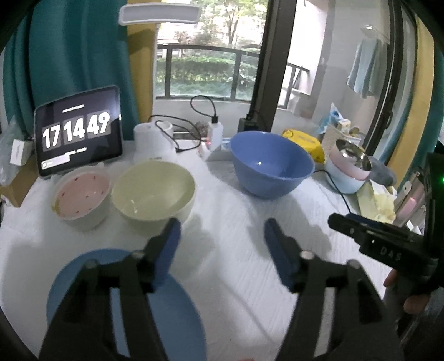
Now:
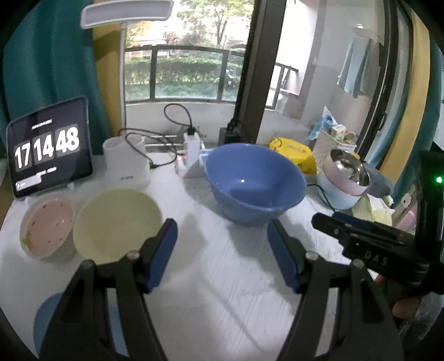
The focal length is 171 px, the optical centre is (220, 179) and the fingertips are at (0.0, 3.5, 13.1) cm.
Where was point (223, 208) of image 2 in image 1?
[244, 183]
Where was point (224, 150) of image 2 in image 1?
[245, 135]
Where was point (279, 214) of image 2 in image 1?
[292, 186]
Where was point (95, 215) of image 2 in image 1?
[132, 183]
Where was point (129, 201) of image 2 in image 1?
[164, 172]
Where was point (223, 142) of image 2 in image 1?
[243, 129]
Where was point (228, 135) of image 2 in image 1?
[247, 124]
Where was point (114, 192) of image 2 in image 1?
[150, 163]
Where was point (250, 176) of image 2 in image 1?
[267, 158]
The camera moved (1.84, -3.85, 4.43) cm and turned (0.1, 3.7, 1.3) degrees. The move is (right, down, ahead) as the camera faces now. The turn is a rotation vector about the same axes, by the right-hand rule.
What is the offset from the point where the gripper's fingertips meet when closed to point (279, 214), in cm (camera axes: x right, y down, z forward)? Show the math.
Match in image 1: (292, 186)
Lens distortion: too large to triangulate
Estimated depth ≈ 21.8 cm
Right of the camera ≈ 8.0 cm
Down from the camera ≈ 4.8 cm
Offset = (right, down, depth) − fingertips = (8.0, 4.8, 21.8) − (0.0, 3.5, 13.1) = (8.0, 1.3, 8.7) cm
Would the fingertips close on that exact spot? no
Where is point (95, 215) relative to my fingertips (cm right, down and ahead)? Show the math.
Match in image 1: (132, 183)
Lens distortion: too large to triangulate
Estimated depth ≈ 18.3 cm
Right of the camera ≈ -17.0 cm
Down from the camera ≈ 4.9 cm
Offset = (right, down, depth) − fingertips = (-17.0, 4.9, 18.3) − (0.0, 3.5, 13.1) = (-17.0, 1.4, 5.2) cm
Would the fingertips close on that exact spot? no
